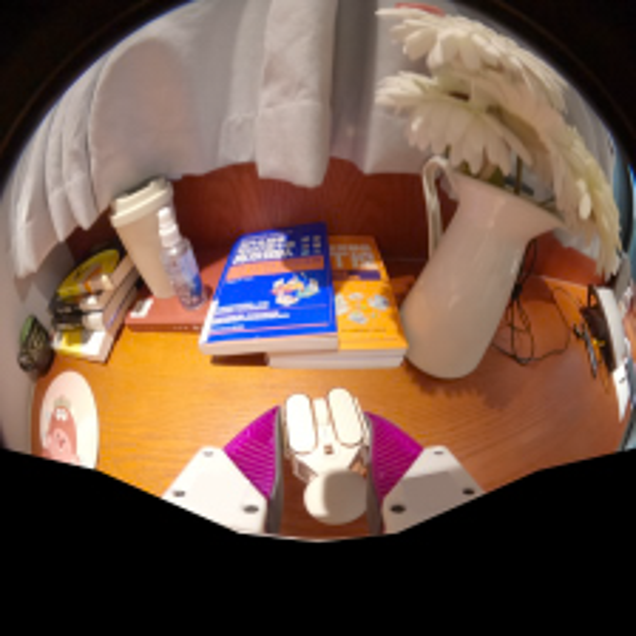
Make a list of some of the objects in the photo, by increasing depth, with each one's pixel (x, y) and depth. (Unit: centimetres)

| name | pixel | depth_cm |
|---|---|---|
| white pitcher vase | [452, 313] | 21.1 |
| clear spray bottle | [180, 268] | 24.6 |
| orange book | [370, 333] | 25.8 |
| blue book | [273, 293] | 27.0 |
| red book | [149, 313] | 29.1 |
| black cable | [518, 319] | 32.5 |

